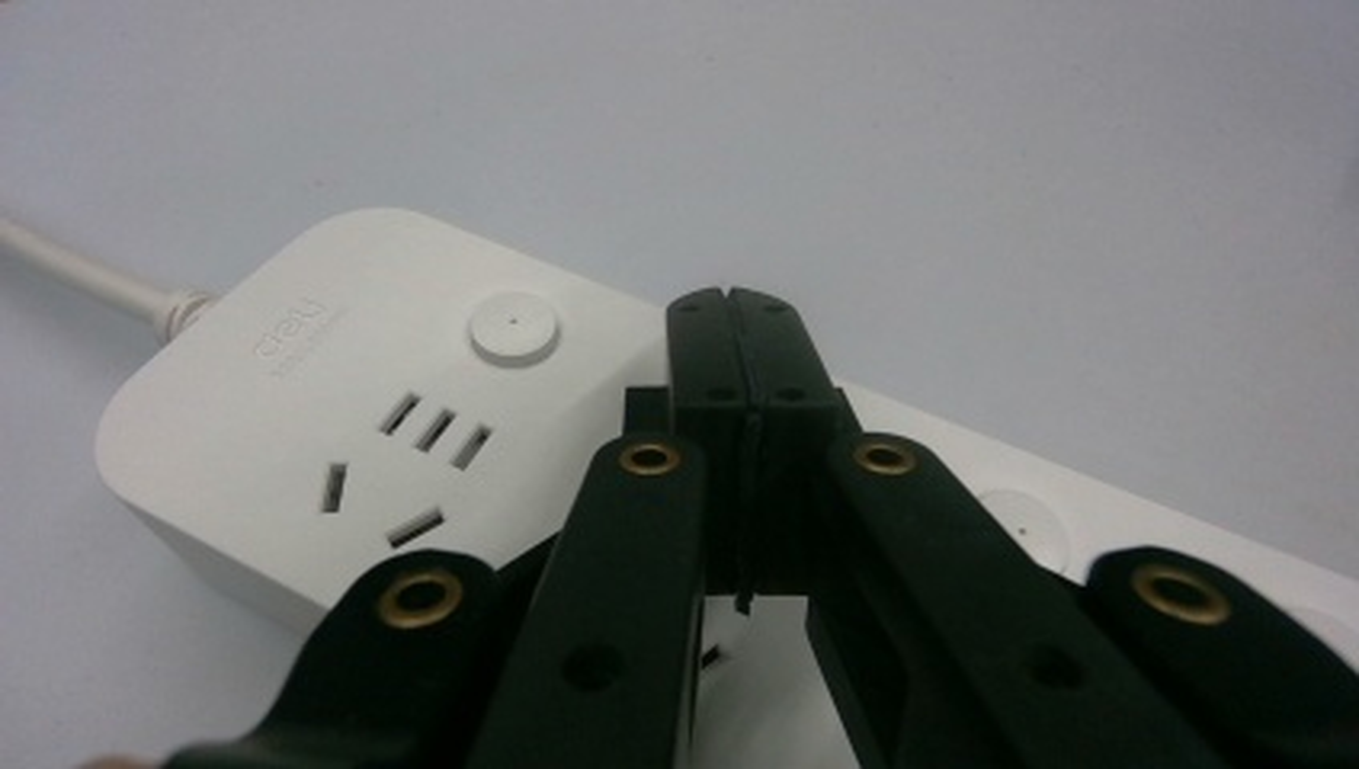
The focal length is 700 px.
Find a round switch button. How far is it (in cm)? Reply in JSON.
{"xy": [514, 331], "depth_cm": 11.4}
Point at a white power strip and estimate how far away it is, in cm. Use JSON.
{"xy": [370, 434], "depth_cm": 10.2}
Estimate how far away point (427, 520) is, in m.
0.096
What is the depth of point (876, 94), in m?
0.234
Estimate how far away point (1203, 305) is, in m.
0.184
